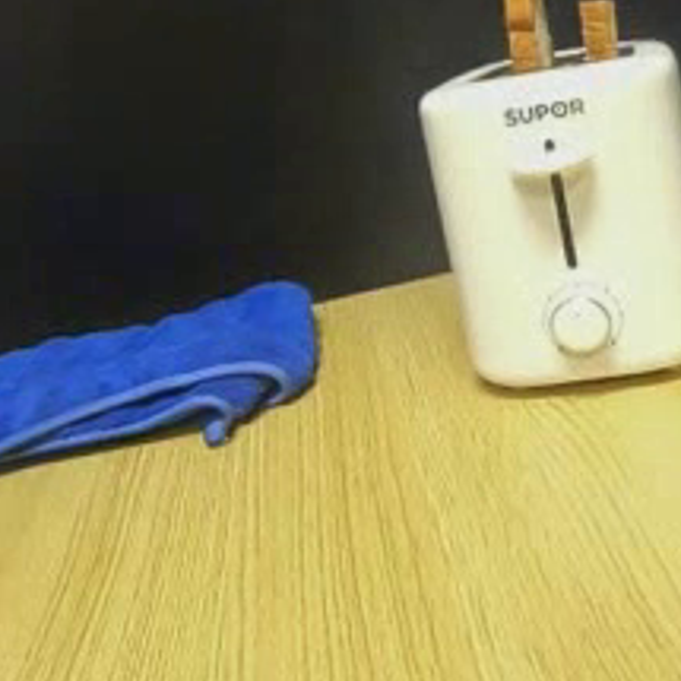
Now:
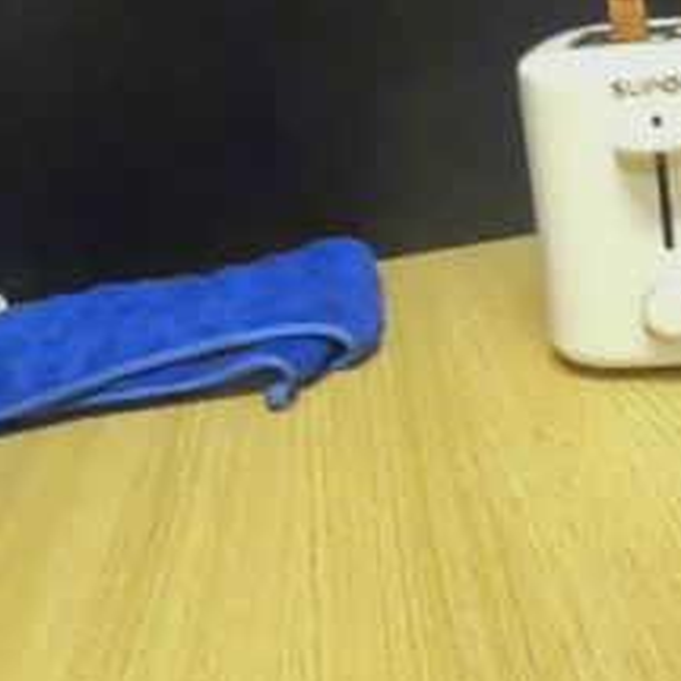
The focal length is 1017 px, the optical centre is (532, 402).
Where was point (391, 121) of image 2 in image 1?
[324, 167]
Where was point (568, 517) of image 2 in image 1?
[480, 527]
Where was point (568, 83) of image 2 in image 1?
[466, 114]
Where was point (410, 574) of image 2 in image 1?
[329, 587]
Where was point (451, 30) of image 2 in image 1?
[373, 73]
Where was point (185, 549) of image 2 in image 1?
[125, 577]
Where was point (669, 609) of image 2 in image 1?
[569, 605]
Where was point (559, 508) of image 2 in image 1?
[472, 519]
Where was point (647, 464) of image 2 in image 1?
[558, 473]
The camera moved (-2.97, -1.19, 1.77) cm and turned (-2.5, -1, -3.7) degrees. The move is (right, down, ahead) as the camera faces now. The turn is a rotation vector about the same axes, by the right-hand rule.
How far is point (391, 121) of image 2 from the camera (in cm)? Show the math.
In image 1: (324, 167)
Lens distortion: too large to triangulate
Depth ≈ 67.9 cm
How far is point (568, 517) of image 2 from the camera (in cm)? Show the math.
In image 1: (480, 527)
Lens distortion: too large to triangulate
Depth ≈ 37.5 cm
